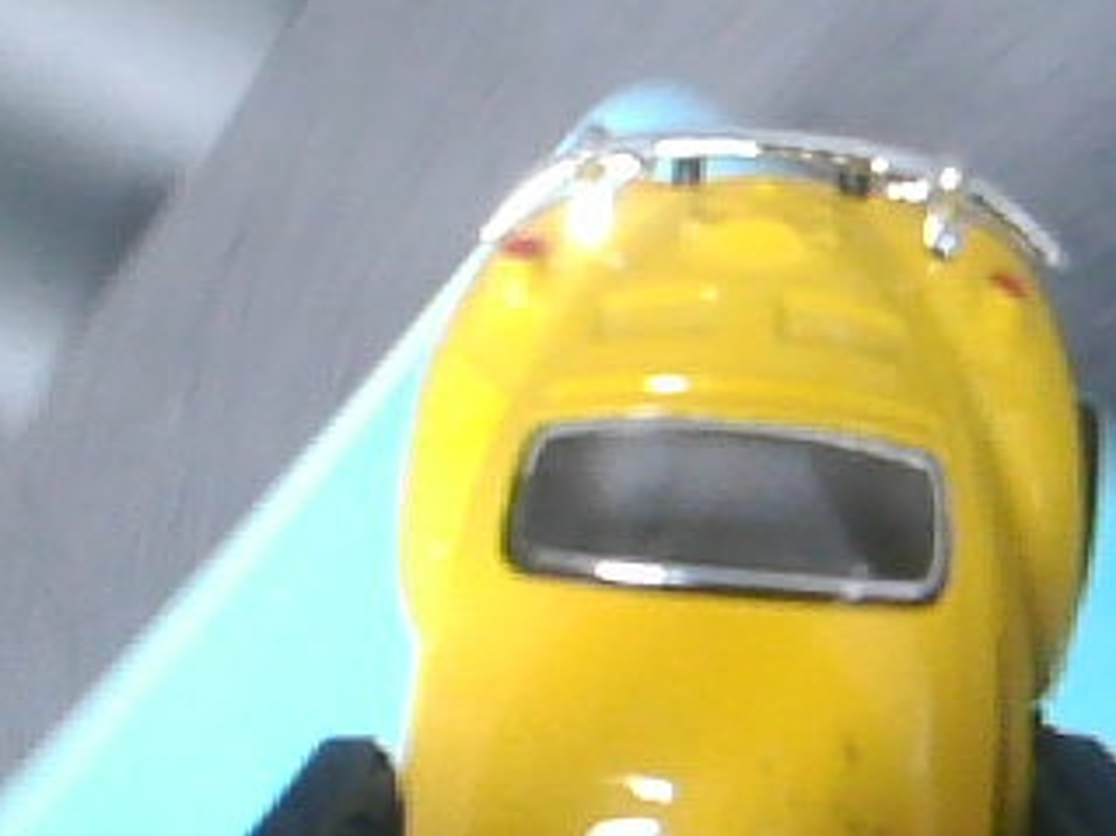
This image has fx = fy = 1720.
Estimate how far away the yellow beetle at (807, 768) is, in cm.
9.7
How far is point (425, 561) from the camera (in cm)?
10.9
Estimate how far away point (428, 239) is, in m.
0.405
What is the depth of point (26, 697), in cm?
42.7
